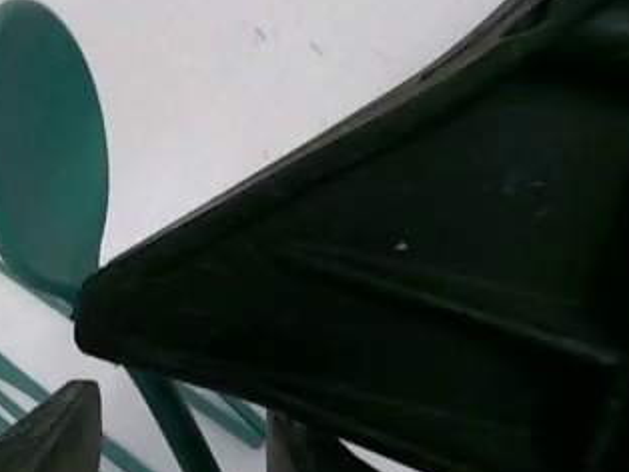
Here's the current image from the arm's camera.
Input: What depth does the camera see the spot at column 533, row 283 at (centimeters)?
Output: 11.4 cm.
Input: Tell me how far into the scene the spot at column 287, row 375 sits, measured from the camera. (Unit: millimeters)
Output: 121 mm.
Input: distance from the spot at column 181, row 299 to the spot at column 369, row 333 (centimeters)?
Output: 2.9 cm.
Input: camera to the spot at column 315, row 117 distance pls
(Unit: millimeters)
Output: 498 mm.
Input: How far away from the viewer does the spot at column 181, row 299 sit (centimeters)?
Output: 12.0 cm.
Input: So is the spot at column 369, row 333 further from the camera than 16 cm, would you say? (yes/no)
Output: No.
